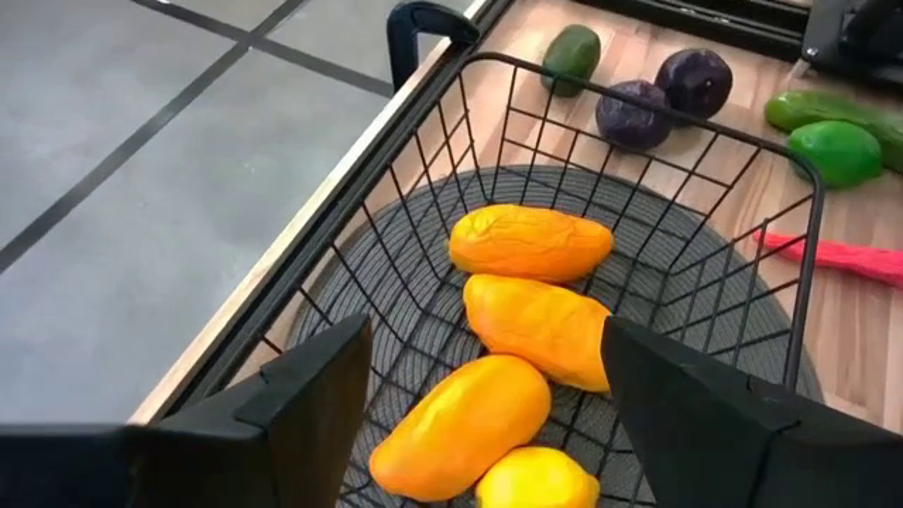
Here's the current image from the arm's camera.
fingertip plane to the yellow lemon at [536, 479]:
0.089 meters
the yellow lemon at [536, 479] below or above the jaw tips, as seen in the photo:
below
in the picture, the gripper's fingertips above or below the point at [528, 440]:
above
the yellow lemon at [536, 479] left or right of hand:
right
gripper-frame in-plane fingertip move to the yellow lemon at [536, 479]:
right by 0.033 meters and down by 0.136 meters
